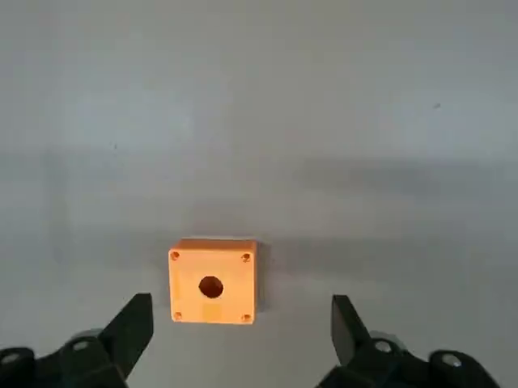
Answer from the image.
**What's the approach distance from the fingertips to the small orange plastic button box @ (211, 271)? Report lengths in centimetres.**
12cm.

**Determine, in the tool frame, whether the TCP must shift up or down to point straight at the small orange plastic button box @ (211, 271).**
Down.

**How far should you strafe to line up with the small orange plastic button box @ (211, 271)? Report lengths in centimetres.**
4cm to the left.

